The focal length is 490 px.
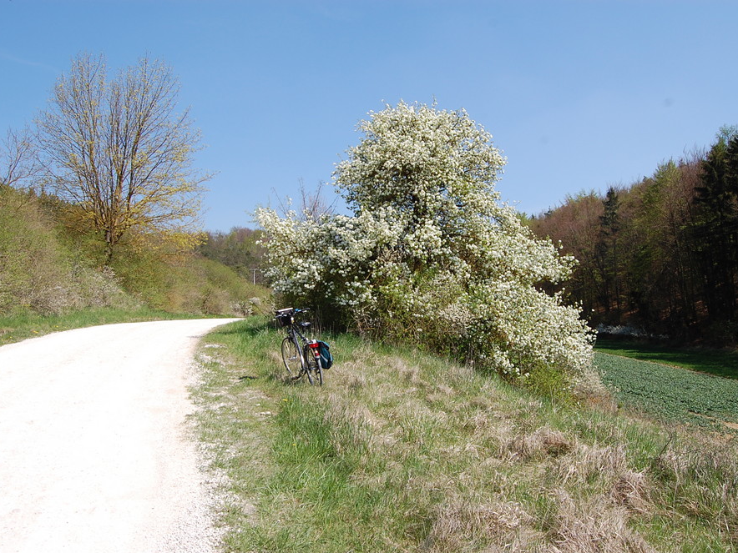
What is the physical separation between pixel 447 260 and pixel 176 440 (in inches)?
347

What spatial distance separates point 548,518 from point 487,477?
0.77 m

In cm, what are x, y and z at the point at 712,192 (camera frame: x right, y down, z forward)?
(2354, -578, 3373)

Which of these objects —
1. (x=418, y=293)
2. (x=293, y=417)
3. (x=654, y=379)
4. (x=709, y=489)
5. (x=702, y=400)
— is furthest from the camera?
(x=654, y=379)

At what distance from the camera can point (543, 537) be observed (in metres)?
3.67

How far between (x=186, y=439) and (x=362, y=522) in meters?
2.49

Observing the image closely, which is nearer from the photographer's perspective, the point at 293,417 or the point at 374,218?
the point at 293,417

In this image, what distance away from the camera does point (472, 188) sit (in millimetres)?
13199

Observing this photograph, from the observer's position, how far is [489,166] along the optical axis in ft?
46.2

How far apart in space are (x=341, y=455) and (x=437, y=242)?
7.68 metres

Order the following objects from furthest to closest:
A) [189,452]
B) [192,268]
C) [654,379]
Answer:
[192,268], [654,379], [189,452]

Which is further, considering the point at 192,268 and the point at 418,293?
the point at 192,268

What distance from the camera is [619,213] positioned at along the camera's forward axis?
50.5m

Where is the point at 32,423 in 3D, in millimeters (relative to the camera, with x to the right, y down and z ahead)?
(-3854, 1684, 5587)

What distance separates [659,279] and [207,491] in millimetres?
43704

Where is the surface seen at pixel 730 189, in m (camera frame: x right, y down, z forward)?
(24.08, -5.79, 32.83)

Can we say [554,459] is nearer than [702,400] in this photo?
Yes

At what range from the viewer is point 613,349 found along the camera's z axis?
129 feet

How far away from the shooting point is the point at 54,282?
56.7 feet

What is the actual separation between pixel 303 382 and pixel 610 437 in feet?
14.3

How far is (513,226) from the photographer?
546 inches

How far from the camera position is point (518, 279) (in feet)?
42.1

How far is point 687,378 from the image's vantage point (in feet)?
82.1
